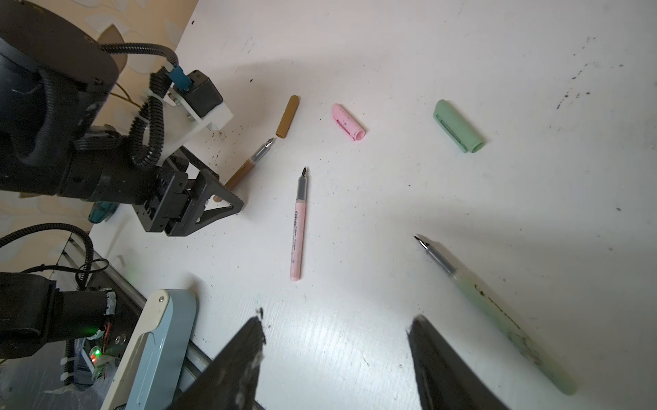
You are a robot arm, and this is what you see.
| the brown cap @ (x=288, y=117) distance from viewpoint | 12.5 inches |
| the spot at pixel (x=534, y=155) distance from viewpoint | 7.3 inches |
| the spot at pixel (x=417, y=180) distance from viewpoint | 8.7 inches |
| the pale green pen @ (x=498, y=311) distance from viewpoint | 6.4 inches |
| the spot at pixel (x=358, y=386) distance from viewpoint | 7.6 inches |
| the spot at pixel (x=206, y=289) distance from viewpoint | 12.0 inches |
